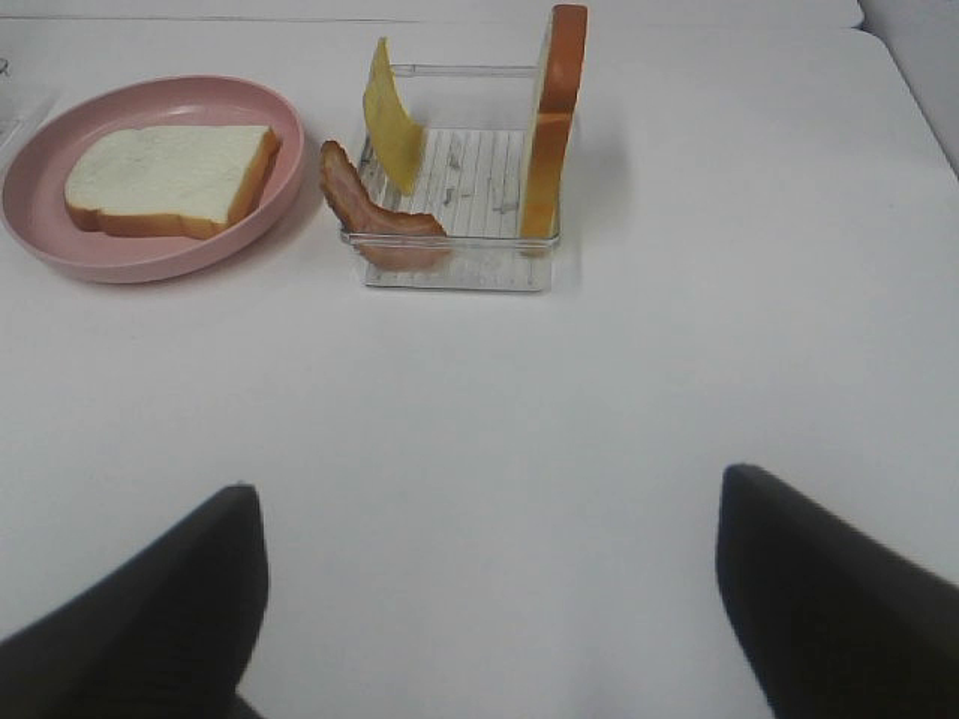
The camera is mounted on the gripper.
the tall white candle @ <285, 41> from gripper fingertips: not visible
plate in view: yes
